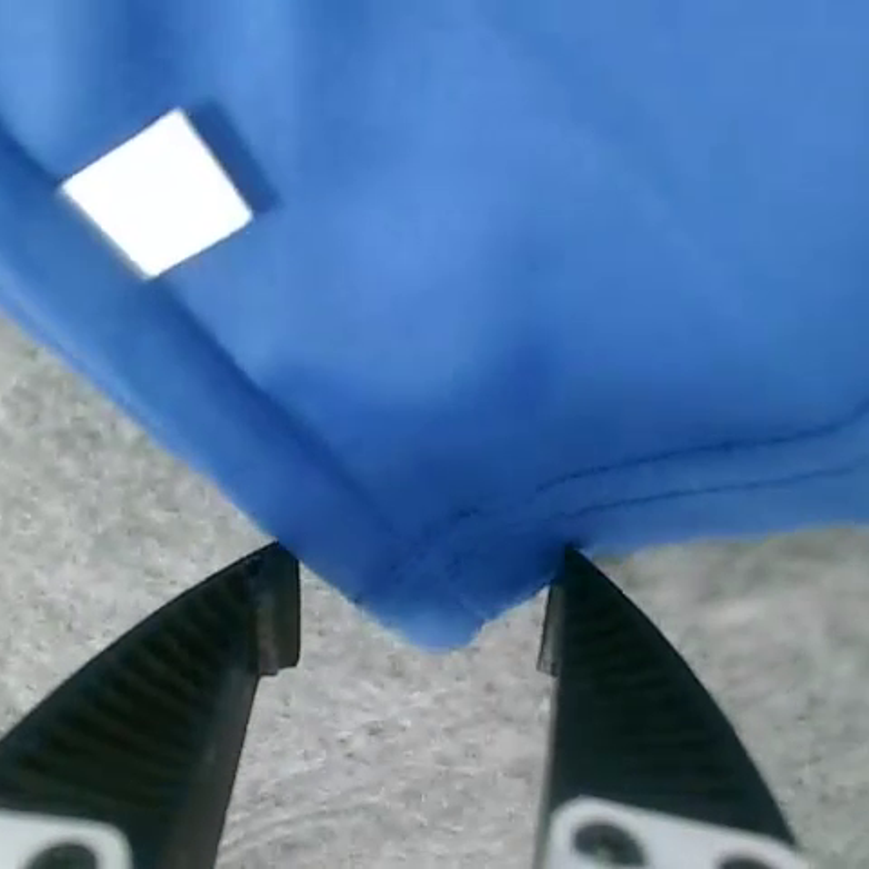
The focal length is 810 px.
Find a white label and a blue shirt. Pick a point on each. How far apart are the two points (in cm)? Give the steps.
White label: pixel (156, 194), depth ≈ 10.4 cm
Blue shirt: pixel (478, 270), depth ≈ 10.2 cm
Gap across the image ≈ 4.2 cm
Depth gap = 10.4 - 10.2 = 0.2 cm
Straight-line distance = sqrt(gap across the image^2 + depth gap^2) = sqrt(4.2^2 + 0.2^2) = 4.2 cm
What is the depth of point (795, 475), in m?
0.106
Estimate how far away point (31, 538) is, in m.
0.150
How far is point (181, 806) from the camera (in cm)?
8.2
